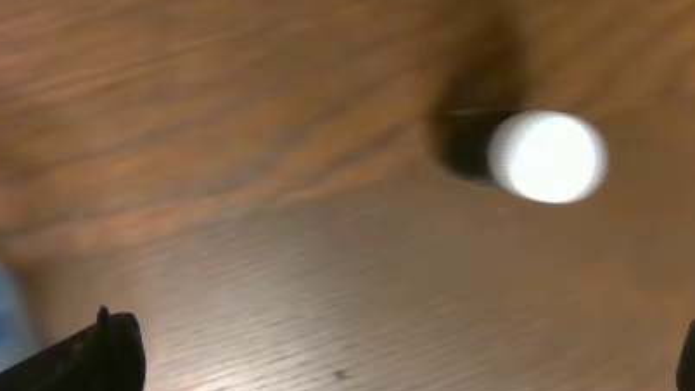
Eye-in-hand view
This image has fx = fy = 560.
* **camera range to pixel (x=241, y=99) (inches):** 11.0
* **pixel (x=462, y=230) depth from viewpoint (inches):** 11.3
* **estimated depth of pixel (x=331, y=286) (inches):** 11.4
